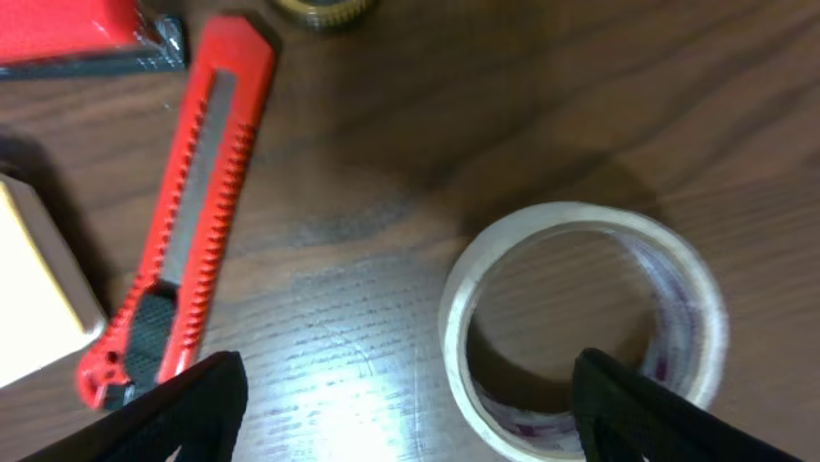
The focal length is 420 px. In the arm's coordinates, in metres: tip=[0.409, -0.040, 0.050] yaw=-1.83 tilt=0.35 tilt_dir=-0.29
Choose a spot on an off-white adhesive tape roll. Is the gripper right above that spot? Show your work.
Off-white adhesive tape roll: at (533, 436)
Going straight down, the gripper lands at: (404, 310)
Gap right in the image ~ 0.045 m
Gap up in the image ~ -0.043 m
Image right, in the arm's axes = (cos(yaw), sin(yaw)) = (cos(-1.83), sin(-1.83)) = (-0.256, -0.967)
Image up, in the arm's axes = (-sin(yaw), cos(yaw)) = (0.967, -0.256)
Move = gap right * image right + gap up * image up = 0.045 * (-0.256, -0.967) + (-0.043) * (0.967, -0.256) = (-0.053, -0.033) m
Target = tip + move = (0.409, -0.040) + (-0.053, -0.033) = (0.356, -0.073) m
Distance to move = sqrt((-0.053)**2 + (-0.033)**2) = 0.062 m
Lined up (within 0.02 m)? 0.062 >= 0.02, so no
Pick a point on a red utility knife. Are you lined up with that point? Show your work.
Red utility knife: at (144, 352)
Going straight down, the gripper lands at: (404, 310)
Gap right in the image ~ -0.093 m
Gap up in the image ~ -0.013 m
Image right, in the arm's axes = (cos(yaw), sin(yaw)) = (cos(-1.83), sin(-1.83)) = (-0.256, -0.967)
Image up, in the arm's axes = (-sin(yaw), cos(yaw)) = (0.967, -0.256)
Move = gap right * image right + gap up * image up = -0.093 * (-0.256, -0.967) + (-0.013) * (0.967, -0.256) = (0.011, 0.093) m
Target = tip + move = (0.409, -0.040) + (0.011, 0.093) = (0.420, 0.053) m
Distance to move = sqrt(0.011**2 + 0.093**2) = 0.094 m
Lined up (within 0.02 m)? 0.094 >= 0.02, so no
